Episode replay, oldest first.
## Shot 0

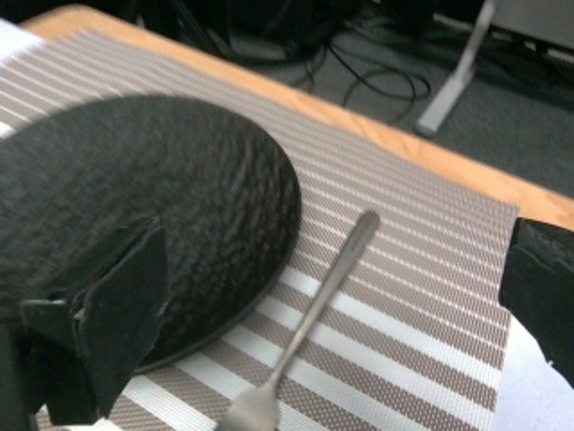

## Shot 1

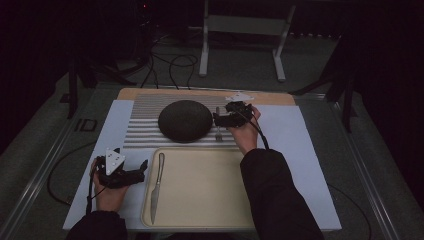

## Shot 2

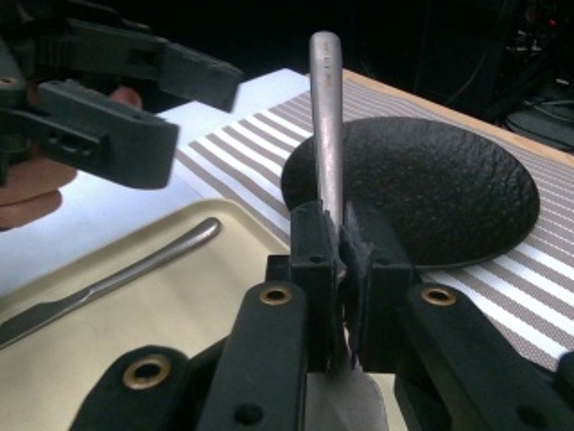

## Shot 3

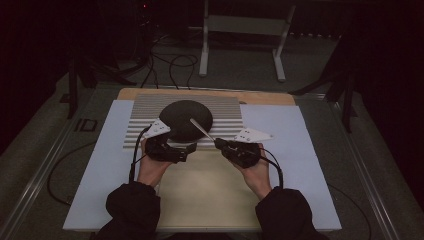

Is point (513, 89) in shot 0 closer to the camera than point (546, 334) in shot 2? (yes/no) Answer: no
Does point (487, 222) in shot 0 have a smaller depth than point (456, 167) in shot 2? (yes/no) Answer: yes
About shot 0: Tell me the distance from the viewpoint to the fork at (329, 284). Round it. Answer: roughly 0.22 m
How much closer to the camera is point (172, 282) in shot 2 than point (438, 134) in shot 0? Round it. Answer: 1.01 m
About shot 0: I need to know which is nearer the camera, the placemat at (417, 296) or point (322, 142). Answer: the placemat at (417, 296)
